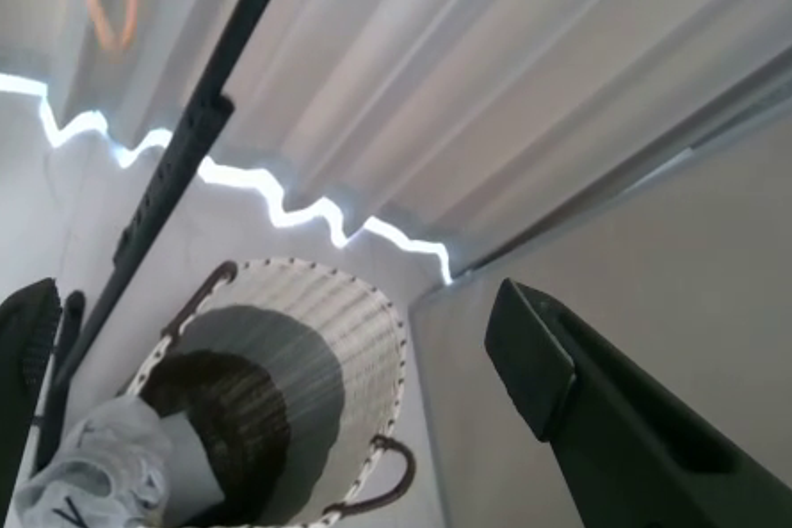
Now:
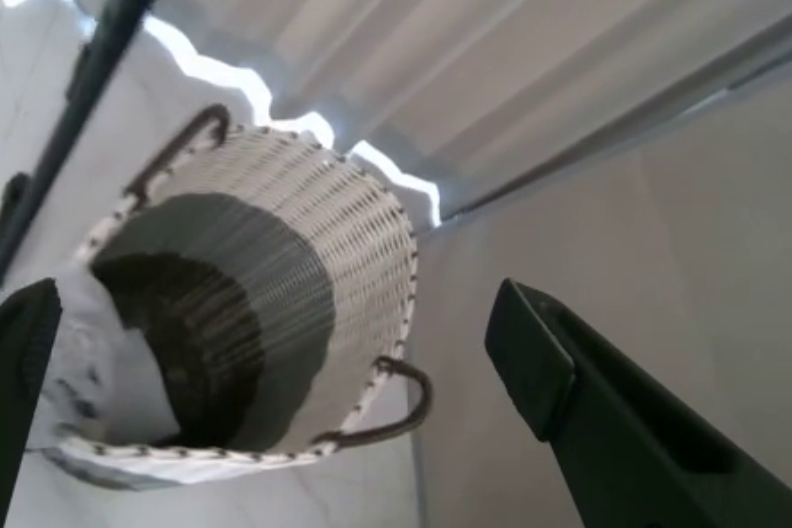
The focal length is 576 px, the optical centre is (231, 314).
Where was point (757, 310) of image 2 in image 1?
[721, 358]
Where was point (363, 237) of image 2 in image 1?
[361, 326]
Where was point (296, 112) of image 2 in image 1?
[306, 203]
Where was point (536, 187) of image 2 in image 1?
[527, 250]
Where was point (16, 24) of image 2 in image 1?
[62, 161]
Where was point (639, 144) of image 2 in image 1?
[610, 210]
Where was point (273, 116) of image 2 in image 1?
[285, 209]
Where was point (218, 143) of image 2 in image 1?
[230, 280]
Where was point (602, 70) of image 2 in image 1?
[575, 140]
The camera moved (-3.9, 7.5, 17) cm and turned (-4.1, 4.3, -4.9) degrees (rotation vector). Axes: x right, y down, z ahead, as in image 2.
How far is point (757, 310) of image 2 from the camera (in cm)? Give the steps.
Match in image 1: (721, 358)
Lens distortion: too large to triangulate
Depth ≈ 82.1 cm
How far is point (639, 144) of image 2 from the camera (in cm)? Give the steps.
Match in image 1: (610, 210)
Lens distortion: too large to triangulate
Depth ≈ 103.4 cm
